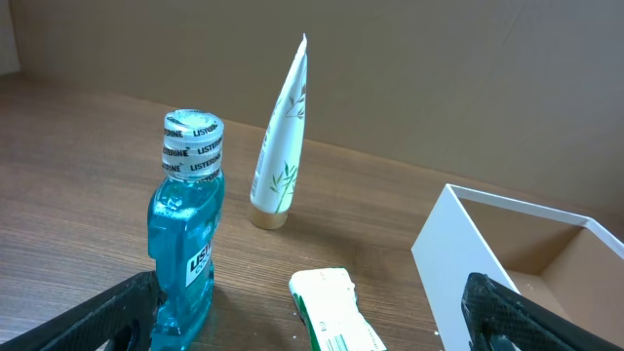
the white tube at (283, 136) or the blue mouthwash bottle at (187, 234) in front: blue mouthwash bottle
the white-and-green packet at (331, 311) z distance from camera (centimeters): 25.6
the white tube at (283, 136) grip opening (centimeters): 3.8
